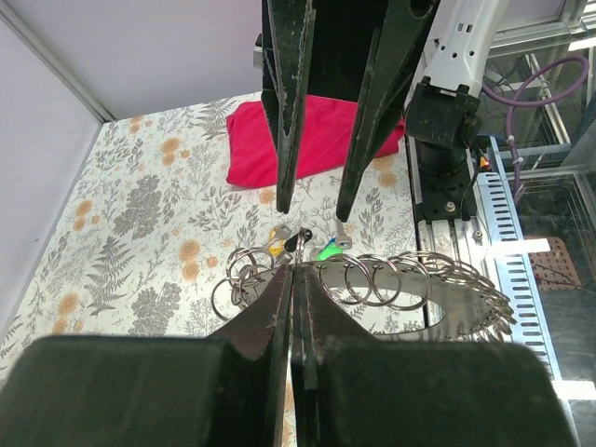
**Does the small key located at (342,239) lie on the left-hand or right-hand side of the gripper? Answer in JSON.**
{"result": "right"}

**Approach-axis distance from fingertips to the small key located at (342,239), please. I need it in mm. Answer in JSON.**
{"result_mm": 250}

